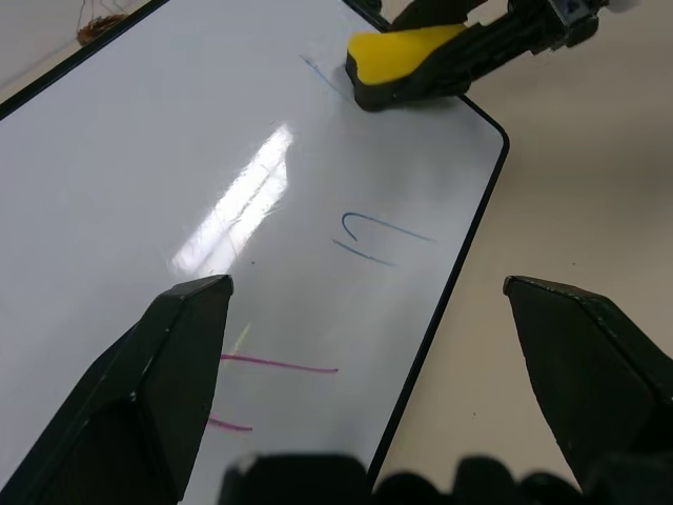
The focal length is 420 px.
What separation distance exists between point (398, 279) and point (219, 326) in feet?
0.399

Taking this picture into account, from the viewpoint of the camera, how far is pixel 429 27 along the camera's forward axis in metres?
0.214

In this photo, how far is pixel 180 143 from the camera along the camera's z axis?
17.5 centimetres

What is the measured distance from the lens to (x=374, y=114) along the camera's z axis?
0.222m

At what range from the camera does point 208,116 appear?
184 mm

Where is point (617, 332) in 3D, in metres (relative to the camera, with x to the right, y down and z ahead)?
(0.047, 0.013, 0.068)

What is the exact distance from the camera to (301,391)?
0.570ft

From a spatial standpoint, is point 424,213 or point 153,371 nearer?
point 153,371

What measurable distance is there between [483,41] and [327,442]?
192 millimetres

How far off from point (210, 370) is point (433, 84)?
0.181m

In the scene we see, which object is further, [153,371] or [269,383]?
[269,383]

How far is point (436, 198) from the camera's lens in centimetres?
22.3

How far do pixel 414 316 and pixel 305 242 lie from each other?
0.061 meters

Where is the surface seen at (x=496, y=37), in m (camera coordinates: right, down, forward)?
(0.075, -0.102, 0.191)

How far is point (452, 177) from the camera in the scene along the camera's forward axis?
0.230 meters

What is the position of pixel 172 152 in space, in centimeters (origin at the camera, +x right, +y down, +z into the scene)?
(-6.8, -4.3, 17.3)

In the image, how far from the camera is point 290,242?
185mm

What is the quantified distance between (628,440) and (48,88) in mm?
210

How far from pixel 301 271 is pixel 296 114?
3.10 inches

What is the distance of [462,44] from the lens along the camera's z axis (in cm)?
19.5

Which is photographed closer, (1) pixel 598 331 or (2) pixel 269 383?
(1) pixel 598 331
